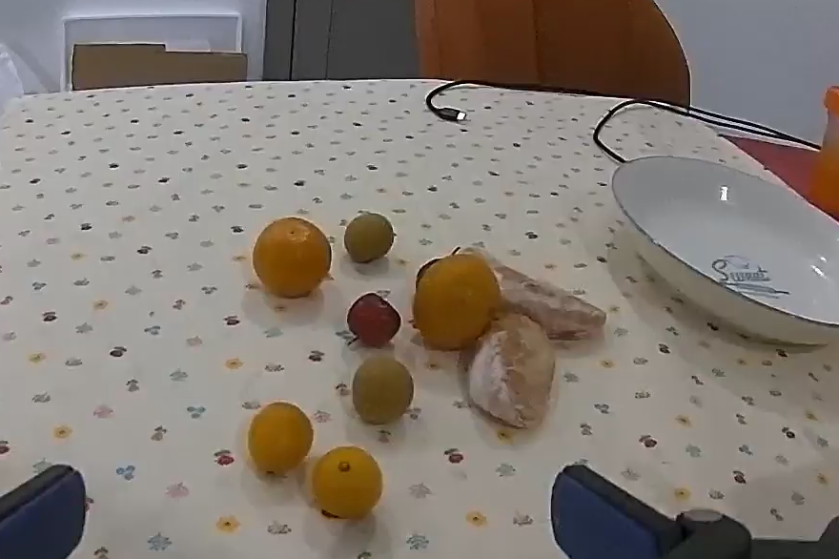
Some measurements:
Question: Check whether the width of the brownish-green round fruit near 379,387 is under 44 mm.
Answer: Yes.

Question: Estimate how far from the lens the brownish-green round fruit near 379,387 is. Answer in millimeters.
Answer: 277 mm.

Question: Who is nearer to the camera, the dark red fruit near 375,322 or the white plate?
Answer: The dark red fruit.

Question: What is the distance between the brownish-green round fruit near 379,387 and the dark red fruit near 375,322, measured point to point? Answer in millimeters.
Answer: 47 mm.

